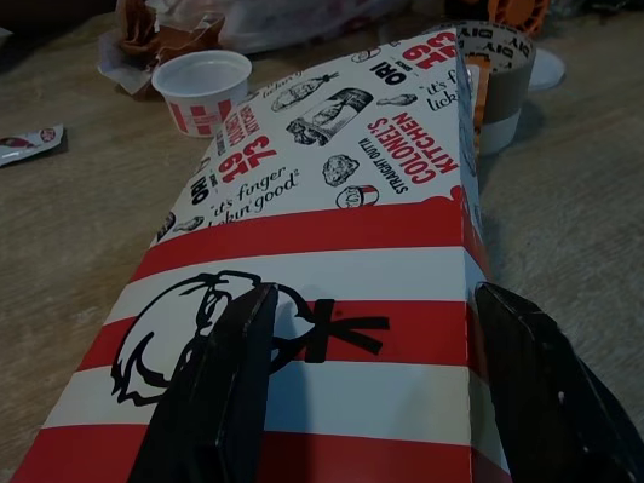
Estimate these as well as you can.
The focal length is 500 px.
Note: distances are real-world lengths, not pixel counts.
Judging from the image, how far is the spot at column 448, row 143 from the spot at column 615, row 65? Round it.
14 inches

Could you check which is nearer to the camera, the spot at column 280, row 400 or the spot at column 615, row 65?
the spot at column 280, row 400

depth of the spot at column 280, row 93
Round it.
8 inches

